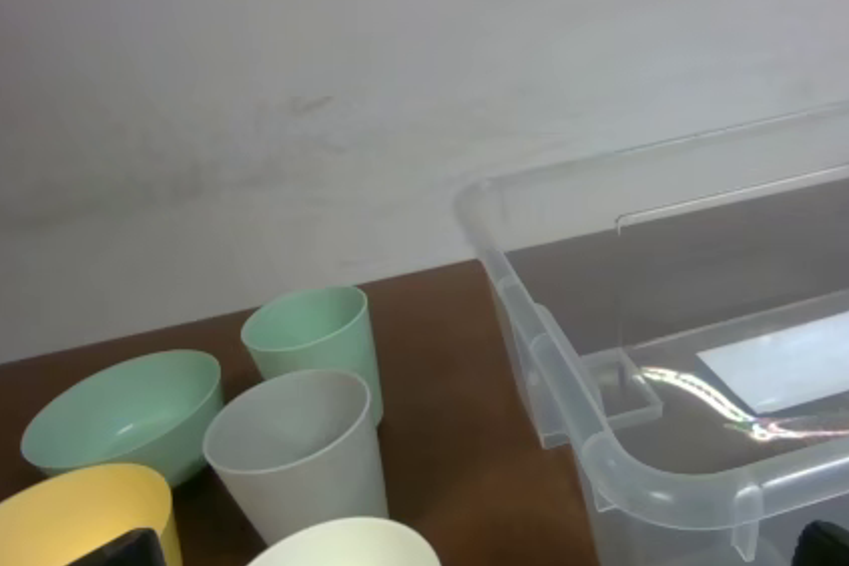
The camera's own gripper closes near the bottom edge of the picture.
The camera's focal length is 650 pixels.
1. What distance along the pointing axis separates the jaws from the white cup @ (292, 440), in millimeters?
Around 202 mm to go.
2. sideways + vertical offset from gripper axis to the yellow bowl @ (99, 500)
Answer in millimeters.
Move the gripper 205 mm left and 158 mm down.
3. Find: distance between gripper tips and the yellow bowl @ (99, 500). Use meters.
Around 0.324 m to the yellow bowl @ (99, 500).
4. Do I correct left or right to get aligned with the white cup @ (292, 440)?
Left, as far as I can tell.
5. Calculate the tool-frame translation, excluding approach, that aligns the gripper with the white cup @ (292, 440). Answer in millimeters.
In the tool frame, pointing the fingers straight at the white cup @ (292, 440) calls for a shift of 100 mm left and 124 mm down.
